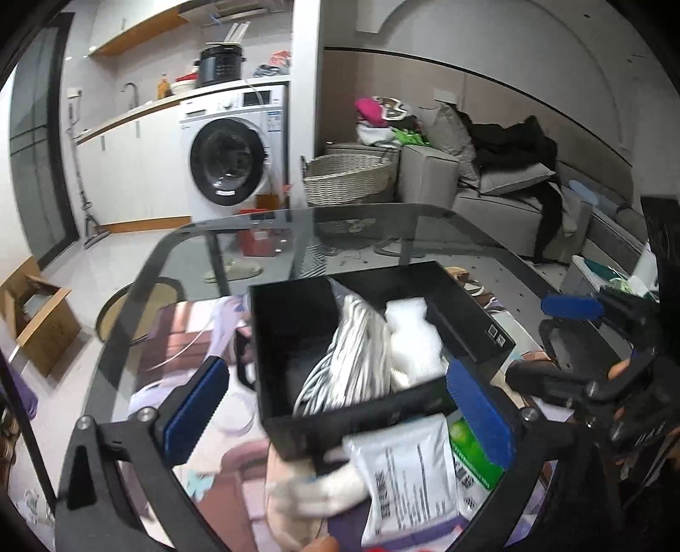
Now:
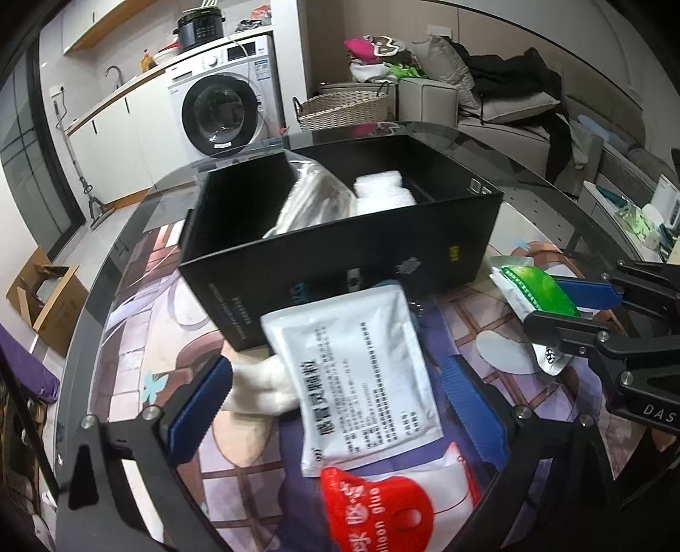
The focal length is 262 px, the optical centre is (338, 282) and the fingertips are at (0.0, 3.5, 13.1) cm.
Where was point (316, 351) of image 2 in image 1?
[385, 466]
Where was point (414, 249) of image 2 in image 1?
[443, 392]
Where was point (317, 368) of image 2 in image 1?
[384, 477]
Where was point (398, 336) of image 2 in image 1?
[440, 453]
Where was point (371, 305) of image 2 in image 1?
[424, 432]
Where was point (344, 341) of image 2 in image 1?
[403, 458]
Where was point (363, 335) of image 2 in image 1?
[417, 453]
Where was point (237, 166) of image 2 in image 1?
[282, 284]
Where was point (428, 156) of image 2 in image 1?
[449, 284]
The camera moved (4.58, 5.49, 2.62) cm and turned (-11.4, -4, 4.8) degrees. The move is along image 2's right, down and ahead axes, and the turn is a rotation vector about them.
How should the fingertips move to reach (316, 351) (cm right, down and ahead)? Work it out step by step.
Match in image 1: (385, 466)
Lens distortion: too large to triangulate
Estimated depth ≈ 11.5 cm
Right of the camera = (x - centre x) × depth / focal length = (316 - 338) × 11.5 / 262 = -1.0 cm
Down from the camera = (y - centre y) × depth / focal length = (351 - 282) × 11.5 / 262 = 3.0 cm
From the fingertips = (right, down, depth) - fingertips = (-1.0, 3.0, 11.5) - (0.0, 3.5, 13.1) = (-1.0, -0.5, -1.6) cm
Between the fingers? yes
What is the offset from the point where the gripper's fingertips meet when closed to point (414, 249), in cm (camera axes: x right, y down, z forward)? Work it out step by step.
Match in image 1: (443, 392)
Lens distortion: too large to triangulate
Estimated depth ≈ 13.5 cm
Right of the camera = (x - centre x) × depth / focal length = (414 - 338) × 13.5 / 262 = 3.9 cm
Down from the camera = (y - centre y) × depth / focal length = (249 - 282) × 13.5 / 262 = -1.7 cm
From the fingertips = (right, down, depth) - fingertips = (3.9, -1.7, 13.5) - (0.0, 3.5, 13.1) = (3.9, -5.2, 0.4) cm
Between the fingers? no
